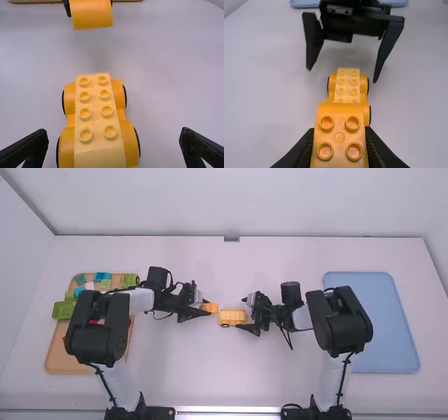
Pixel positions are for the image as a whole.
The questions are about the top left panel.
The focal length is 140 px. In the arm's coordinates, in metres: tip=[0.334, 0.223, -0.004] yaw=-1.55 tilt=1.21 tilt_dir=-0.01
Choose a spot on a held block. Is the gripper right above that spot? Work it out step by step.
Held block: pixel (91, 14)
Spot straight below the gripper: (113, 135)
Error right in the picture ≈ -0.019 m
Error up in the picture ≈ 0.077 m
Picture right, in the arm's axes = (cos(yaw), sin(yaw)) = (cos(-1.55), sin(-1.55)) = (0.021, -1.000)
Picture up, in the arm's axes = (-sin(yaw), cos(yaw)) = (1.000, 0.021)
Move = error right · picture right + error up · picture up = -0.019 · (0.021, -1.000) + 0.077 · (1.000, 0.021) = (0.077, 0.021) m
Goal = tip + move = (0.334, 0.223) + (0.077, 0.021) = (0.411, 0.244) m
Length of the move = √(0.077² + 0.021²) = 0.080 m
Lined up (within 0.02 m)? 0.080 ≥ 0.02, so no
